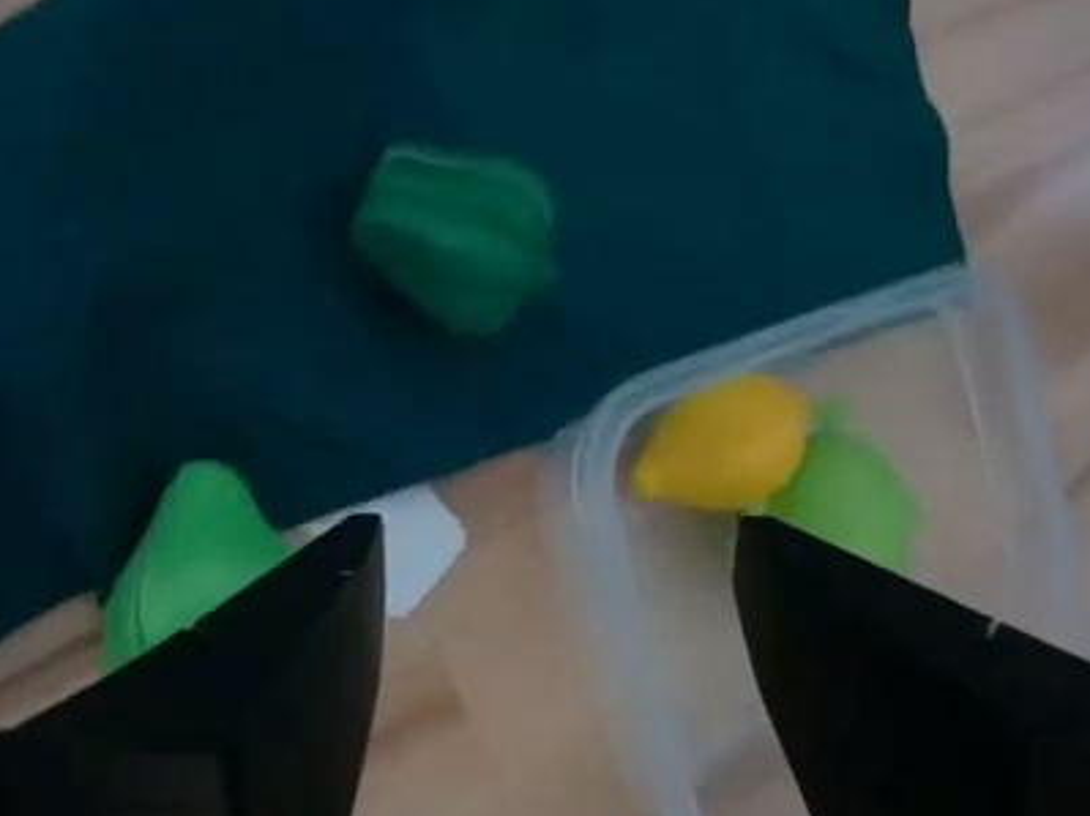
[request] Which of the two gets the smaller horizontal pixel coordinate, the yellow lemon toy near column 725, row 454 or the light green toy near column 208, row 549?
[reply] The light green toy
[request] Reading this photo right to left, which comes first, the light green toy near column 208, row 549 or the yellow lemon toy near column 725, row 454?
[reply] The yellow lemon toy
